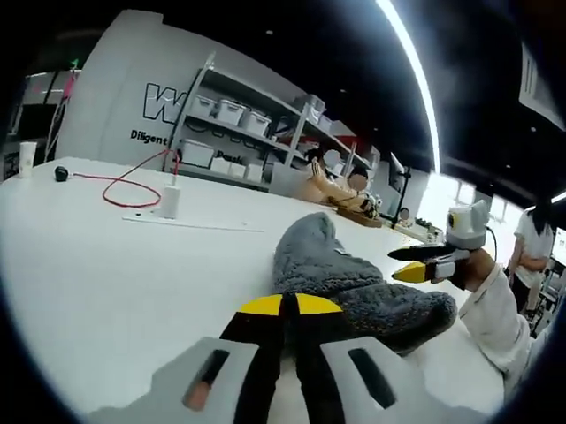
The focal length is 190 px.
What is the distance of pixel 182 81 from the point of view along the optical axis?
1714 millimetres

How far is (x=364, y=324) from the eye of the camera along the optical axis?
0.387 ft

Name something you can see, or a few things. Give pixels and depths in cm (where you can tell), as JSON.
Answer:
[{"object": "white adapter", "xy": [168, 201], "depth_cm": 27.9}, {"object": "grey fluffy towel", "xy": [340, 274]}, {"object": "cup", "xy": [26, 159]}, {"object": "white table", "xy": [106, 274]}]

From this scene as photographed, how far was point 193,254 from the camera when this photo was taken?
215 mm

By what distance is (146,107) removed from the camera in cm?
153.4

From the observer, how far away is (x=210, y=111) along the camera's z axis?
1.810 metres

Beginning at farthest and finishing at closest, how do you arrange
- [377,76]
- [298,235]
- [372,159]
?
1. [372,159]
2. [377,76]
3. [298,235]

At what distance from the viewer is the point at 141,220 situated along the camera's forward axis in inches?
9.29

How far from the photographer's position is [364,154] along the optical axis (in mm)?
4495

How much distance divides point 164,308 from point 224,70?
113.11 inches

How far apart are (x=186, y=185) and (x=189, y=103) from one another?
56.62 inches

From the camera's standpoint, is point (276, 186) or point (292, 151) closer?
point (276, 186)

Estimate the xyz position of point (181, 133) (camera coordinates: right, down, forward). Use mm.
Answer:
(-1371, -1020, 2002)

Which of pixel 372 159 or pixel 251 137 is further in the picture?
pixel 372 159

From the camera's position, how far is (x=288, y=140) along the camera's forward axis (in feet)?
8.994

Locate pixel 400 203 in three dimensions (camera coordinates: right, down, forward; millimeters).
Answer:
(1272, -98, 1841)

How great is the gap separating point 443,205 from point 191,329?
592.6 centimetres

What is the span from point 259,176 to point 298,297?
102.23 inches
